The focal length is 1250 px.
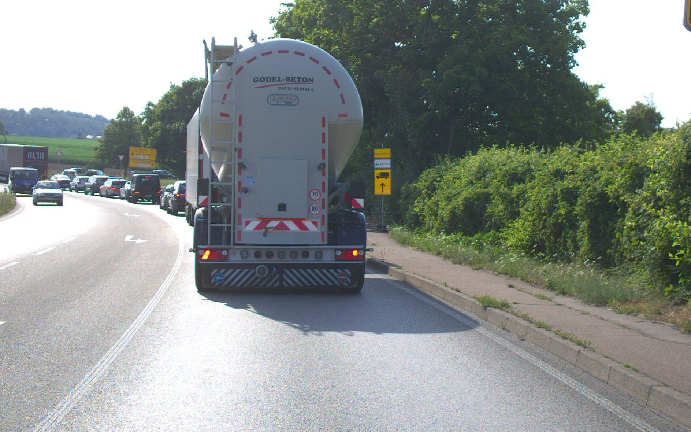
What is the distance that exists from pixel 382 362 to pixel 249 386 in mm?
1758

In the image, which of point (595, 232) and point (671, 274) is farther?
point (595, 232)

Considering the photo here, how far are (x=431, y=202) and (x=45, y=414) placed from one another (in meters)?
29.9

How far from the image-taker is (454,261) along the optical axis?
2560 cm

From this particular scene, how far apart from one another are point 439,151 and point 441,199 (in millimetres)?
8015

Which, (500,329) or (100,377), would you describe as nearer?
(100,377)

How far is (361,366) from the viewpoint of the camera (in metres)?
11.1

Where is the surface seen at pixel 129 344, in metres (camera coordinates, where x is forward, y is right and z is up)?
(12.24, -2.11, -1.24)

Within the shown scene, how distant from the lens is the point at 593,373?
34.8ft

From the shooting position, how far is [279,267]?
59.1 ft

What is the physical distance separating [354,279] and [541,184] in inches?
400

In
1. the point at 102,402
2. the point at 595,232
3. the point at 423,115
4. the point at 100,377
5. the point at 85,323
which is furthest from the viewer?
the point at 423,115

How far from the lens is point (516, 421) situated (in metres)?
8.44

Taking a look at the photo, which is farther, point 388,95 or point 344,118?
point 388,95

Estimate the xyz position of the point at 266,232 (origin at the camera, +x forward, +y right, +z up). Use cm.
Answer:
(1801, -114, -23)

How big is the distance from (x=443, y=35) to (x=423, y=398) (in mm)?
36567

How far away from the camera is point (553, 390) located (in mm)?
9829

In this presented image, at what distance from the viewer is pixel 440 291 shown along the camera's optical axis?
61.8 ft

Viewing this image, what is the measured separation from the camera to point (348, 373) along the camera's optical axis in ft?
34.9

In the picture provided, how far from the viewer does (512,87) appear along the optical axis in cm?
4268

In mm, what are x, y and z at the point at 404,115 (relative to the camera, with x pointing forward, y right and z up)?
(49230, 2310, 3891)

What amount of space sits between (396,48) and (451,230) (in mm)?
17899

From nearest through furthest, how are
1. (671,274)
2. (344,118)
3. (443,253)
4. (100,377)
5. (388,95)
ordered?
(100,377) < (671,274) < (344,118) < (443,253) < (388,95)
